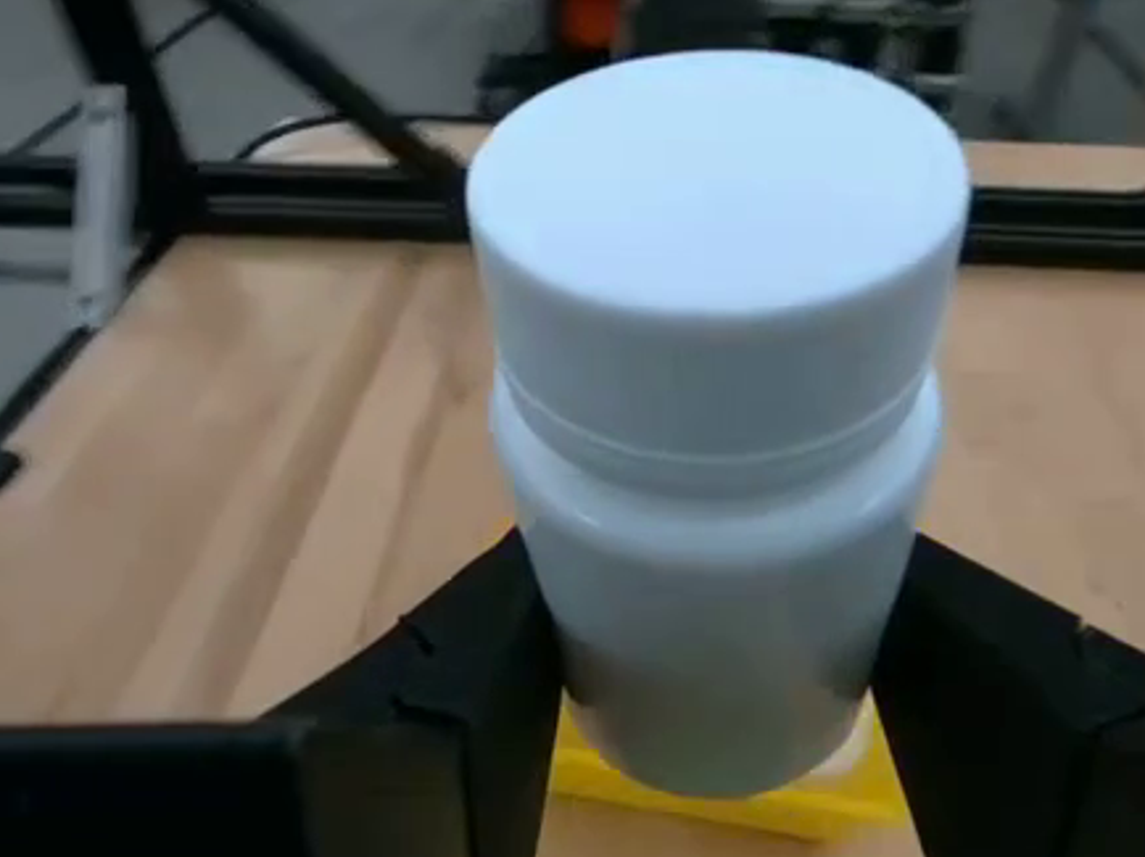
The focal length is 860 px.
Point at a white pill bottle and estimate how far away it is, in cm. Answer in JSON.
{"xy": [721, 191], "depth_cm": 6.0}
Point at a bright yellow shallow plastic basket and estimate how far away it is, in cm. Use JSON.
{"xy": [845, 797], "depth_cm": 26.5}
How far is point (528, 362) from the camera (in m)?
0.061
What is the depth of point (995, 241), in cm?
55.9
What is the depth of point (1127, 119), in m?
2.559
